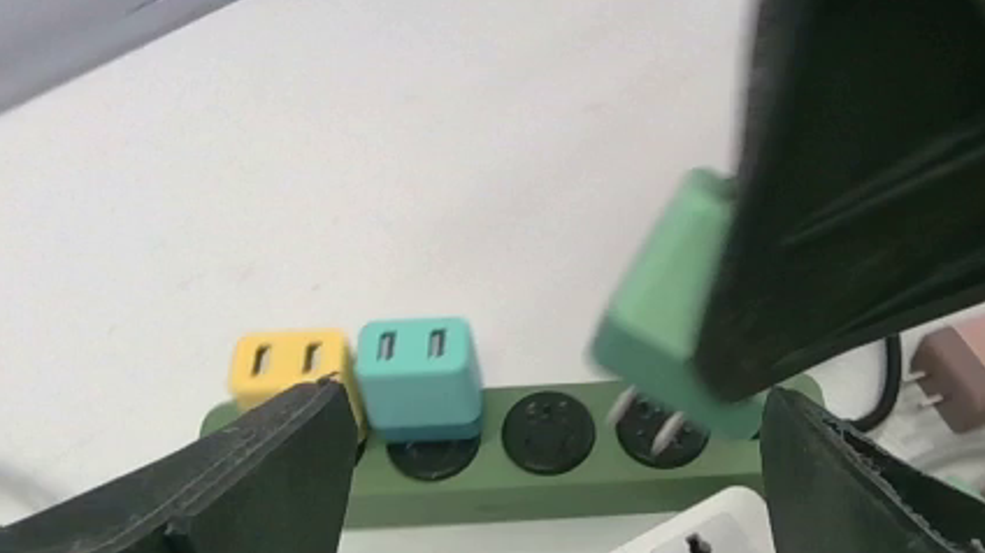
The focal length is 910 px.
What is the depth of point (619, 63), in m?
0.541
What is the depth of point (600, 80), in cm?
53.2
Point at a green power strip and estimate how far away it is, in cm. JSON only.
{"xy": [609, 482], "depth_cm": 34.2}
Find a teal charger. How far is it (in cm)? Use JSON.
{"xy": [419, 377], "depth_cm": 31.6}
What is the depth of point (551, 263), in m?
0.445
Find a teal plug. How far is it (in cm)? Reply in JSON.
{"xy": [651, 324], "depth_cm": 18.7}
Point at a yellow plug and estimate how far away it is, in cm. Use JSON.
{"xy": [270, 361], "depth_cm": 31.8}
